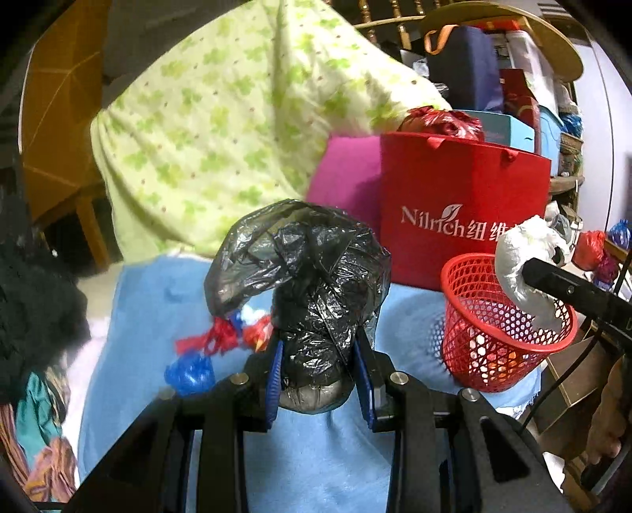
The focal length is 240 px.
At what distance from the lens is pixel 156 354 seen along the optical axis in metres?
0.422

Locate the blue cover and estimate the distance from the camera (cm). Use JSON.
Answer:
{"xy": [316, 453], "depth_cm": 24.3}

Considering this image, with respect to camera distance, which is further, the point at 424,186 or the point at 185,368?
the point at 424,186

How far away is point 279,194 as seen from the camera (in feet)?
3.262

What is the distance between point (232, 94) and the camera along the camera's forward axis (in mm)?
816

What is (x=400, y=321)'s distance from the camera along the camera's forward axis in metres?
0.436

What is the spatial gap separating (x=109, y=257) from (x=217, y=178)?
24.18 inches

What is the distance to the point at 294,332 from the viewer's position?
0.102m

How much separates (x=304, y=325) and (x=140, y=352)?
1.776ft

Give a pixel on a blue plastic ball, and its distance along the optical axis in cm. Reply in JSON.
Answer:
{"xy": [189, 373], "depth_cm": 32.3}

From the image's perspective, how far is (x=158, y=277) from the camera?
62.9cm

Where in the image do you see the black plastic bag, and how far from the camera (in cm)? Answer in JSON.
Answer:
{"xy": [311, 292], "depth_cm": 10.5}

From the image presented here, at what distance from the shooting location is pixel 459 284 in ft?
1.212

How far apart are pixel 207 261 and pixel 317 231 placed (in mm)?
746

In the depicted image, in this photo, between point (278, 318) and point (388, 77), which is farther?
point (388, 77)

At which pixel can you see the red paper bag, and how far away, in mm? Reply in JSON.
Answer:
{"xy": [462, 208], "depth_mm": 350}

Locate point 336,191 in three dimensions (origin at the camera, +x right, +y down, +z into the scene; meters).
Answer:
(0.055, -0.209, 0.614)

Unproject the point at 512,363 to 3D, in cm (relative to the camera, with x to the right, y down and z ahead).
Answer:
(23.5, 11.1, 20.3)

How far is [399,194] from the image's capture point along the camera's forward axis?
16.47 inches

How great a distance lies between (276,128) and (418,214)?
805 millimetres

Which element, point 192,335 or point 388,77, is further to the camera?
point 388,77
